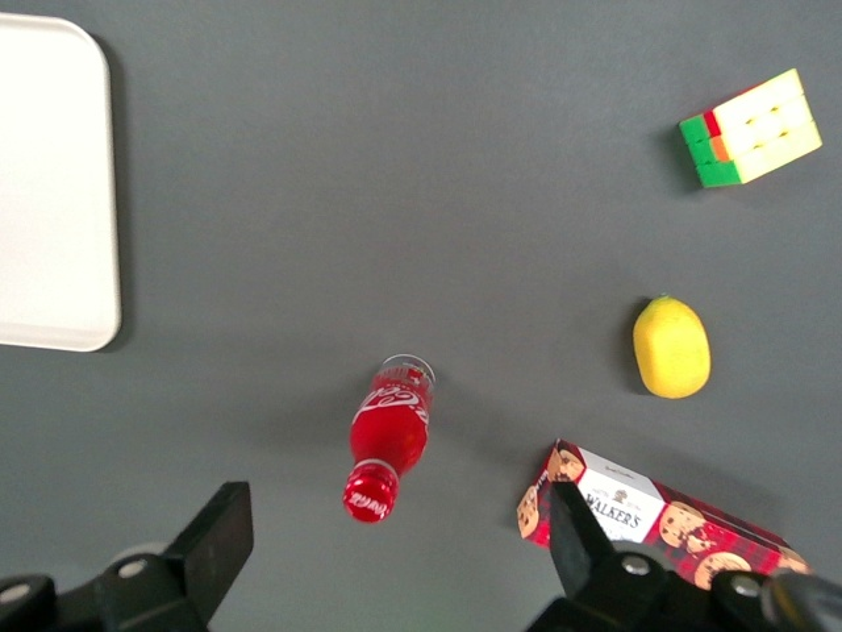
(1) In metres, what is the displacement from the camera's optical center to the bottle? Use the axes x right, y down, z forward.
Solution: -0.024, 0.068, 0.330
